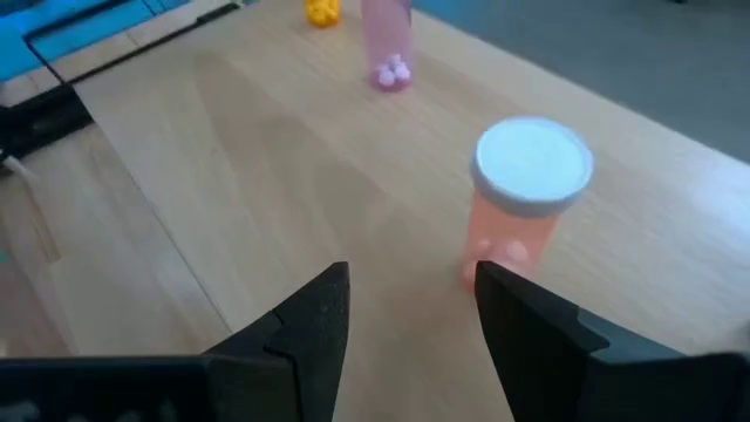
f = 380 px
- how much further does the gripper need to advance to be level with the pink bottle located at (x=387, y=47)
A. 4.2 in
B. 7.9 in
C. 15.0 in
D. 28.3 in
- A
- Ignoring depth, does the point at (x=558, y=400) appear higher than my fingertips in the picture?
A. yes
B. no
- B
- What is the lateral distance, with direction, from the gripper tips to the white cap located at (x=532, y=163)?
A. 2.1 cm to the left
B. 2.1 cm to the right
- B
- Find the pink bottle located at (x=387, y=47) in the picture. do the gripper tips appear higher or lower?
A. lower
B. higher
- A
